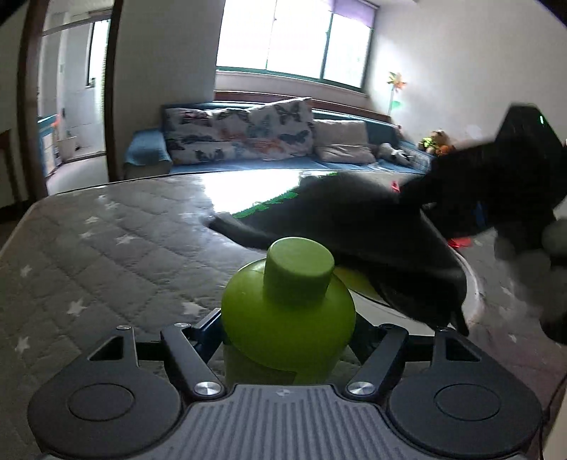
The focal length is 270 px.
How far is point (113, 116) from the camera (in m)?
1.37
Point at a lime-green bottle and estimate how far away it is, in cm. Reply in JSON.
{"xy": [288, 313], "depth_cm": 10.1}
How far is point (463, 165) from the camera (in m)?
0.12
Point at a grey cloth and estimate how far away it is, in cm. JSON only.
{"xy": [91, 261], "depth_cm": 24.9}
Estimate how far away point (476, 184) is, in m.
0.12
